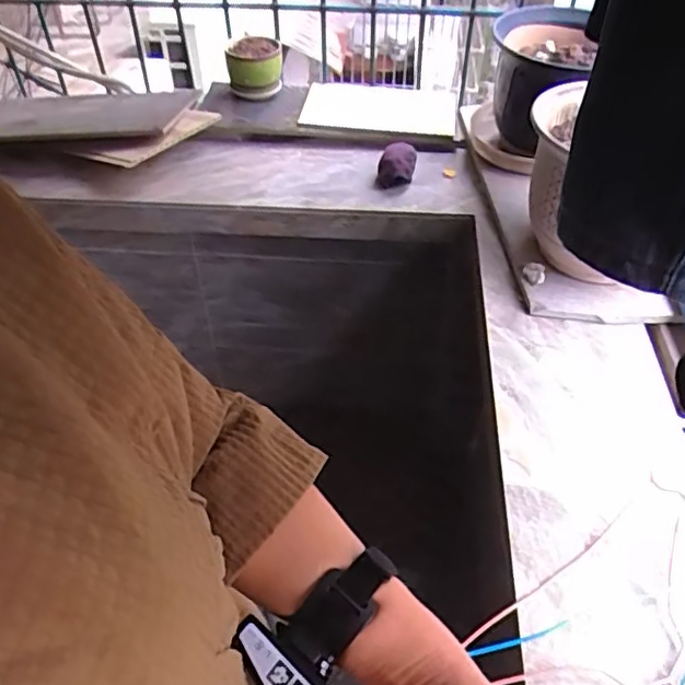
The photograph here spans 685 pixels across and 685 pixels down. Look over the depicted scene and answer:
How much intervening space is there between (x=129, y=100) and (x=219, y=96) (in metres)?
0.249

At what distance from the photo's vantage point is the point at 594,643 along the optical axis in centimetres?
63.7

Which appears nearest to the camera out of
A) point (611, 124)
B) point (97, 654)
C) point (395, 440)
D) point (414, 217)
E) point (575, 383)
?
point (97, 654)

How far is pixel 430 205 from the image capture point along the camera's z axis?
3.815 feet

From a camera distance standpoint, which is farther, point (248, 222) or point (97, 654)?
point (248, 222)

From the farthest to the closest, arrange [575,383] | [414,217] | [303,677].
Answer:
1. [414,217]
2. [575,383]
3. [303,677]

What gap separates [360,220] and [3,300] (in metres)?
0.995

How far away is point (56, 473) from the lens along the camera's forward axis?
205mm

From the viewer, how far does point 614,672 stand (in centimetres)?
61.3

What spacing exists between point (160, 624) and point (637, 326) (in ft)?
3.031

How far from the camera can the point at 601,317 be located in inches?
38.16

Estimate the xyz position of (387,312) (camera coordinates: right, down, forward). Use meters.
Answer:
(0.108, -0.072, 1.501)

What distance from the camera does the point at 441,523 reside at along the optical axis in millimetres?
1701

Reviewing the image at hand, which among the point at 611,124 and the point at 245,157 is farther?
the point at 245,157

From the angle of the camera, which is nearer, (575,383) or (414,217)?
(575,383)

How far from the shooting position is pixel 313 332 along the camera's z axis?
62.41 inches

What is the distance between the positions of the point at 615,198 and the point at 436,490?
1.462 meters

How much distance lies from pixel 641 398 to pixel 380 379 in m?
0.824

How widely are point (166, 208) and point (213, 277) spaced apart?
0.275 meters

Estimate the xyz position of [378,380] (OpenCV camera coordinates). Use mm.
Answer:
(92, 98, 1639)

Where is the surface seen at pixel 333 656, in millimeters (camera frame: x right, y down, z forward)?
(-5, 185, 372)

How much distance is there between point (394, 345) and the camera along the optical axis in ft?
5.135

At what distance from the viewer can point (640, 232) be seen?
30.1 cm
